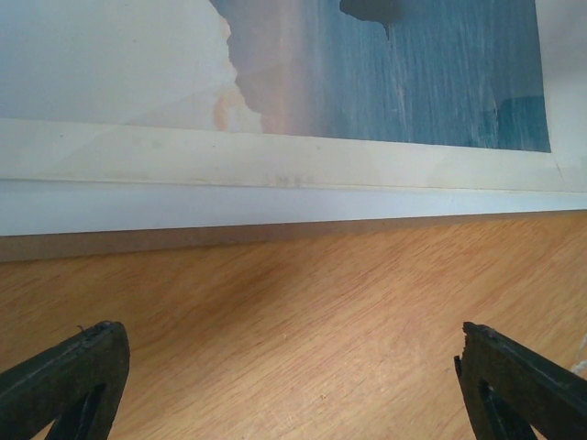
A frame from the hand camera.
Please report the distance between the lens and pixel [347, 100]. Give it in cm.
It's roughly 18.0 centimeters from the lens.

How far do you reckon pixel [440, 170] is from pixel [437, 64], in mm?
It comes to 59 millimeters.

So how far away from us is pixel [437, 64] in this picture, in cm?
About 19.4 centimeters from the camera.

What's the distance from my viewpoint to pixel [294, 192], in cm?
The depth is 16.9 centimeters.

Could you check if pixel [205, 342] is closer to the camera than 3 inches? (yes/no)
no

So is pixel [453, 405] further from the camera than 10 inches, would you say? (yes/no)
no

